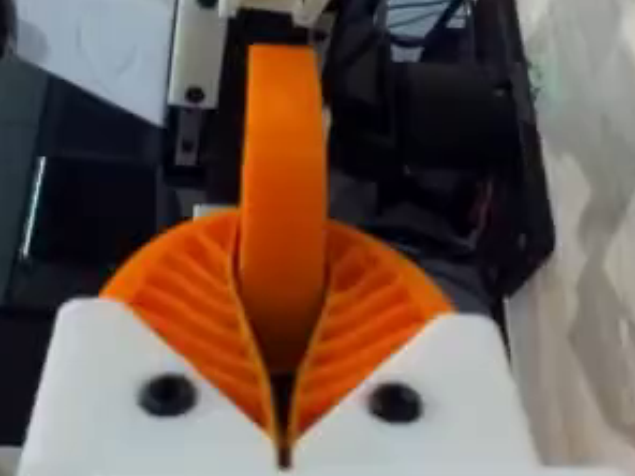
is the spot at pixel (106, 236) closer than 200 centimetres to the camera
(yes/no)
No.
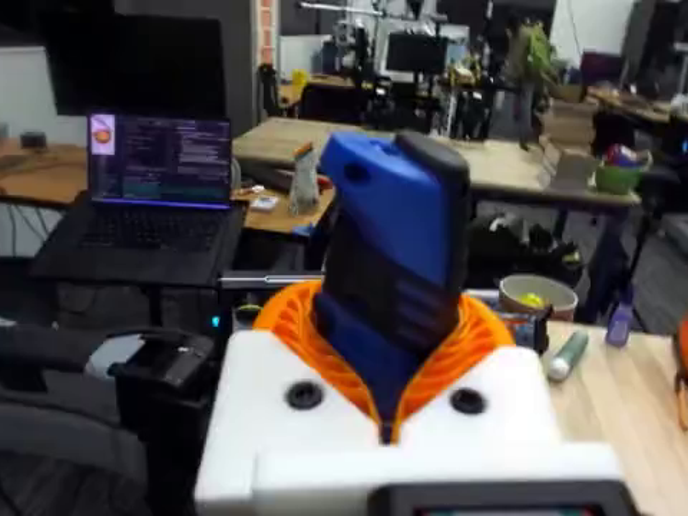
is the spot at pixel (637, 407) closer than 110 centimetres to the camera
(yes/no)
Yes.
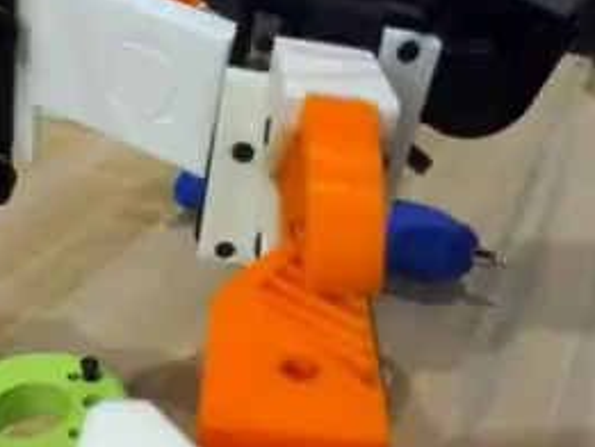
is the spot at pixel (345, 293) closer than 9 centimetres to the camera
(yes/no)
No.
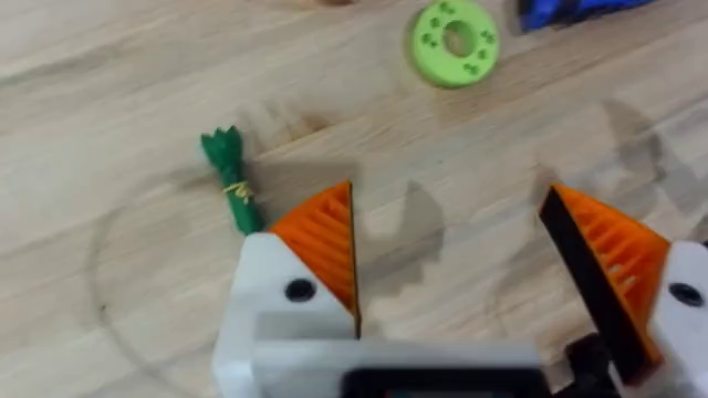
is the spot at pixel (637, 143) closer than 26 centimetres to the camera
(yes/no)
No.
